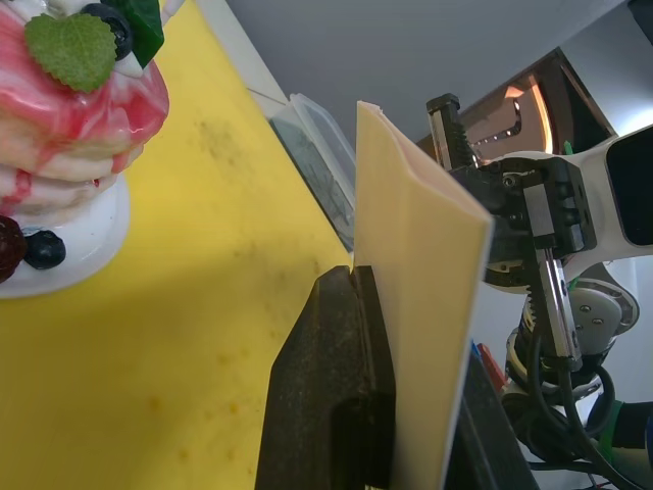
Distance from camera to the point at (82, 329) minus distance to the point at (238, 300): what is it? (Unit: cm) Close to -9.1 centimeters.
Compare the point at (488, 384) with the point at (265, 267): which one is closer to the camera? The point at (488, 384), I think.
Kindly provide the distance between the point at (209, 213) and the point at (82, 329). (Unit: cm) My estimate is 12.9 centimeters.
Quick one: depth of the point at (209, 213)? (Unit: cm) I'd say 26.7 centimeters.
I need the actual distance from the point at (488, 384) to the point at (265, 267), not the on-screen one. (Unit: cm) Just about 23.8 centimeters.
